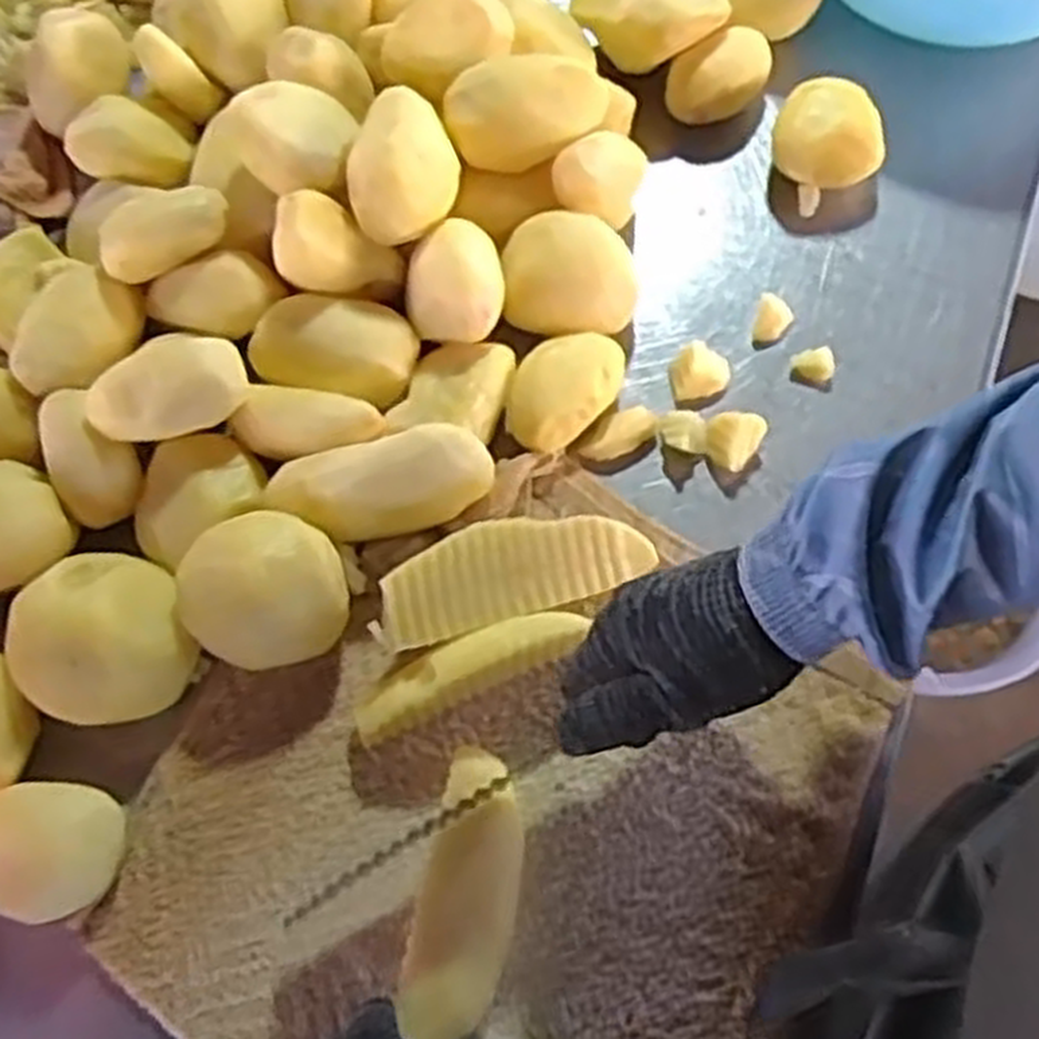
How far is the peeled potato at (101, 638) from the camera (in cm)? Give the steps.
Opposite edges: (3, 650), (199, 650)
Actual size ~ 9.6 cm
Apparent size = 199 - 3 = 196 px
Focal length ~ 1080 px
Depth = focal length * actual size / apparent size = 1080 * 9.6 / 196 = 52.9 cm
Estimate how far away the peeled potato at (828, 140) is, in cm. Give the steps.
Opposite edges: (772, 133), (884, 133)
Actual size ~ 7.0 cm
Apparent size = 884 - 772 = 112 px
Depth = focal length * actual size / apparent size = 1080 * 7.0 / 112 = 67.5 cm
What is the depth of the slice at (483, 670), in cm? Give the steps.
Opposite edges: (355, 723), (586, 617)
Actual size ~ 12.5 cm
Apparent size = sqrt((586 - 355)**2 + (723 - 617)**2) = 254 px
Depth = focal length * actual size / apparent size = 1080 * 12.5 / 254 = 53.1 cm
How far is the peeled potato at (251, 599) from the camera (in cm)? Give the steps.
Opposite edges: (176, 587), (348, 588)
Actual size ~ 8.5 cm
Apparent size = sqrt((348 - 176)**2 + (588 - 587)**2) = 172 px
Depth = focal length * actual size / apparent size = 1080 * 8.5 / 172 = 53.4 cm
